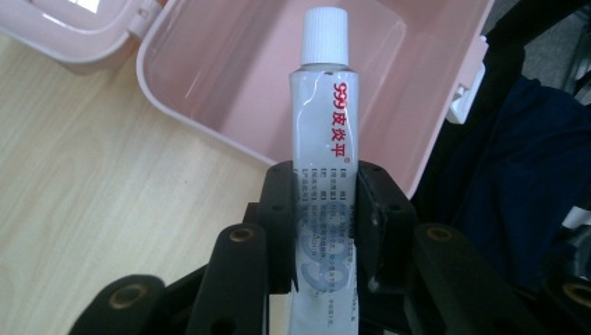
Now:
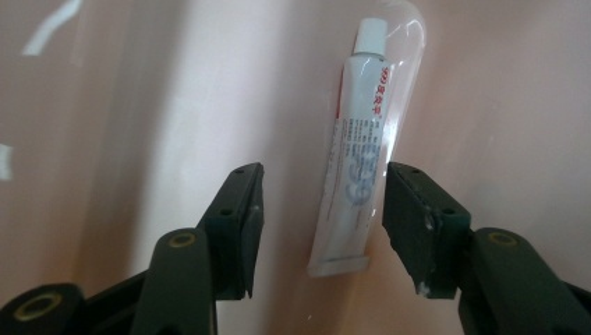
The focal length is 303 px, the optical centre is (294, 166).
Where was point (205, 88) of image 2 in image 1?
[289, 28]
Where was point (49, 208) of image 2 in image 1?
[205, 61]
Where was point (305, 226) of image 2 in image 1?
hidden
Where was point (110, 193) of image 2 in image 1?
[233, 63]
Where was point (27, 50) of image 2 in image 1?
out of view
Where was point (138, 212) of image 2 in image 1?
[243, 77]
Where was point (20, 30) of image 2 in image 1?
out of view
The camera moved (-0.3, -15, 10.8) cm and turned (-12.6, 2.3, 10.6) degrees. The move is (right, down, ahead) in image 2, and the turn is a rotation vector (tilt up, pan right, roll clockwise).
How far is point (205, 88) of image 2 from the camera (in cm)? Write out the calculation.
Same point in image 1: (289, 28)
Lens distortion: small
Corrected for the turn = (289, 28) rotated by (12.6, -2.3, -10.6) degrees = (240, -58)
Shift in y = -58 - 88 = -146 px
Pixels from centre = -58 - 166 = -224 px
Depth = (focal length * move down - pixels from centre * move ahead) / shift = (303 * (-15) - (-224) * 10.8) / (-146) = (-4545 - (-2419.2)) / (-146) = -2125.8 / (-146) = 14.6 cm
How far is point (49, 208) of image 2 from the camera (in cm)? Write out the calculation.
Same point in image 1: (205, 61)
Lens distortion: small
Corrected for the turn = (205, 61) rotated by (12.6, -2.3, -10.6) degrees = (155, 0)
Shift in y = 0 - 208 = -208 px
Pixels from centre = 0 - 166 = -166 px
Depth = (focal length * move down - pixels from centre * move ahead) / shift = (303 * (-15) - (-166) * 10.8) / (-208) = (-4545 - (-1792.8)) / (-208) = -2752.2 / (-208) = 13.2 cm
